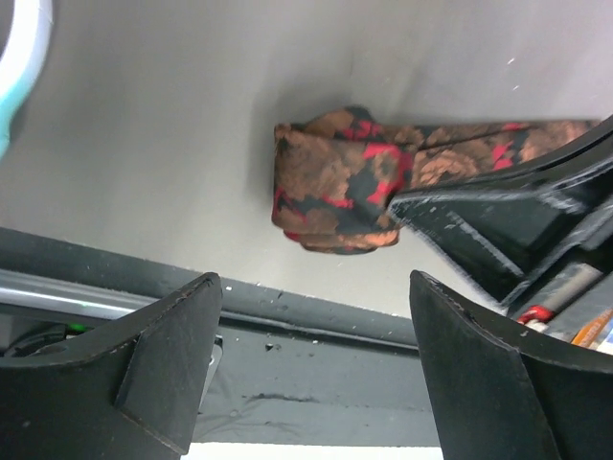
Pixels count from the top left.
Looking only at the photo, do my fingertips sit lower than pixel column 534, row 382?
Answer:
No.
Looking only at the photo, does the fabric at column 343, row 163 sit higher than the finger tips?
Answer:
Yes.
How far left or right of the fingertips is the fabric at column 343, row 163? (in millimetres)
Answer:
Probably 16 mm right.
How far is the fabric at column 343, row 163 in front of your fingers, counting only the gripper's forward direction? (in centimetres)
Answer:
I'd say 7.8 cm.
